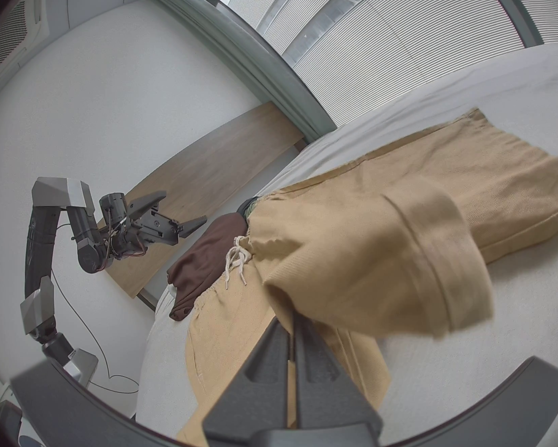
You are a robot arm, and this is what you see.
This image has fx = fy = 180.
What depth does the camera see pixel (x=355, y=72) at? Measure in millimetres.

795mm

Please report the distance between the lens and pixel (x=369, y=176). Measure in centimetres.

23.8cm

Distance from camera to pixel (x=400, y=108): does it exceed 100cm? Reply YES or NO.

NO

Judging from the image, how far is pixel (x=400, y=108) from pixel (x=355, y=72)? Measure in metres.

0.674m

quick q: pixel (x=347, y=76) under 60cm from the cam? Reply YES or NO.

NO

